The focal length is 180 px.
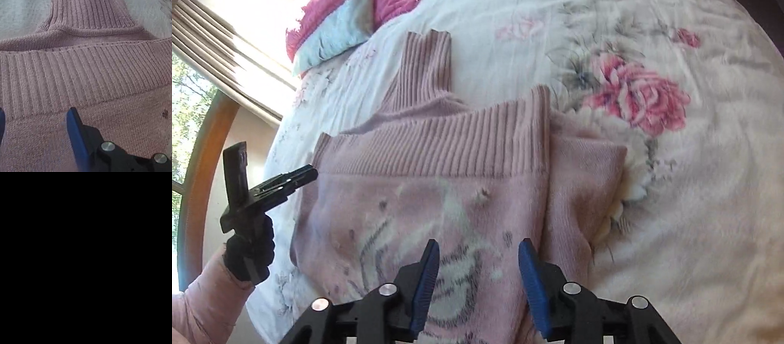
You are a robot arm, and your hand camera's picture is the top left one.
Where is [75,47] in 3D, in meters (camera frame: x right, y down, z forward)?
(-0.012, -0.047, 0.224)

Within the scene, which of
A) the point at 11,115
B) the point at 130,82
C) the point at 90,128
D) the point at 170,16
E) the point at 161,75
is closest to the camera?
the point at 90,128

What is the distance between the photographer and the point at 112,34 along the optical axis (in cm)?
25.5

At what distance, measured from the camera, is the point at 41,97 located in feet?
0.563

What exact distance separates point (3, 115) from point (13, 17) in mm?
156

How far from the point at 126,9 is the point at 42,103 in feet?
0.689

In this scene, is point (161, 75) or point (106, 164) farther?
point (161, 75)

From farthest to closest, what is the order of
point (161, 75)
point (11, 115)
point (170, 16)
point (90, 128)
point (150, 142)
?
point (170, 16)
point (161, 75)
point (150, 142)
point (11, 115)
point (90, 128)

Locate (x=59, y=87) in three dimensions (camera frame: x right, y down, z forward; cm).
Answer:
(-2.8, 0.1, 18.5)

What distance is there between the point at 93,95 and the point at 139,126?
6.7 cm

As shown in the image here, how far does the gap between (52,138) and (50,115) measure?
0.87 inches

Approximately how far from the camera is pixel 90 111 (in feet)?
0.619

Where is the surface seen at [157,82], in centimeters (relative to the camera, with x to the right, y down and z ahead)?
(10.3, -0.2, 24.8)

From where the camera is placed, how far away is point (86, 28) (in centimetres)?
23.9

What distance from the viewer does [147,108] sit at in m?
0.220

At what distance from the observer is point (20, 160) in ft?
0.464

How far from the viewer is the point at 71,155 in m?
0.162

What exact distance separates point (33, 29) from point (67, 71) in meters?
0.075

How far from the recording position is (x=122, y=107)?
0.680ft

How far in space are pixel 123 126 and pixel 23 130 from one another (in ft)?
0.355

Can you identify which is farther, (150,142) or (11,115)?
(150,142)

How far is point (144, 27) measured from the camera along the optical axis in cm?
31.7

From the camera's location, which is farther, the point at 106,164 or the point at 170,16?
the point at 170,16
